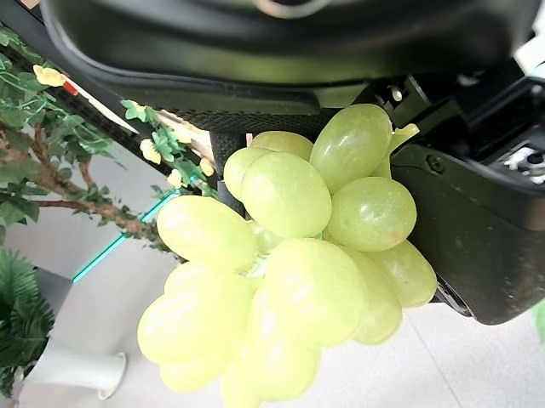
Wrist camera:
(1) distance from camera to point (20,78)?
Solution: Point (20,78) sits about 36.9 centimetres away.
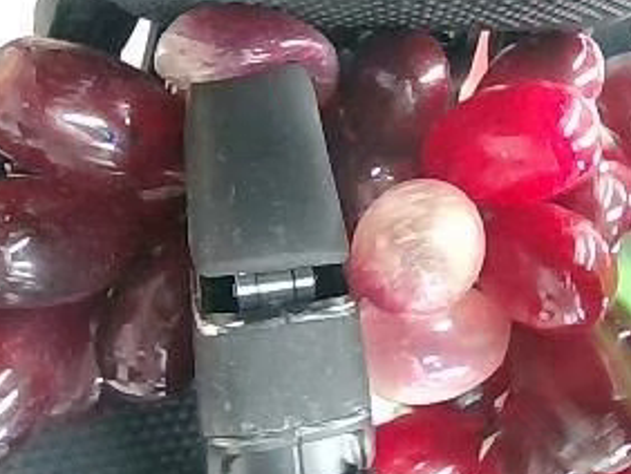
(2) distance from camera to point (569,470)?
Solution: Point (569,470) sits about 10.6 centimetres away.
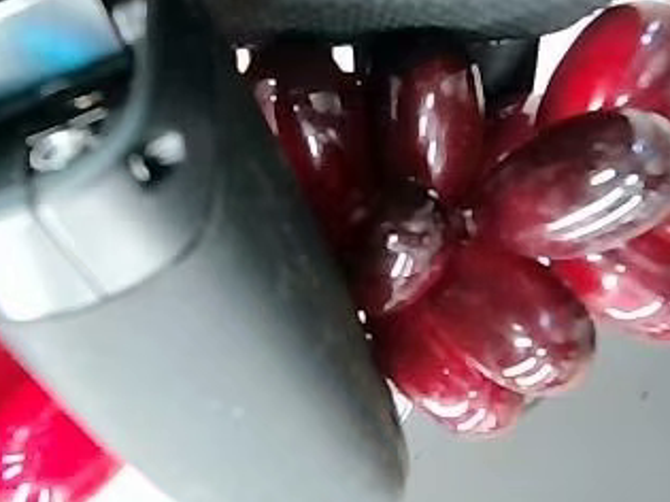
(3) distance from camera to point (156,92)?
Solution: Point (156,92) sits about 5.2 centimetres away.
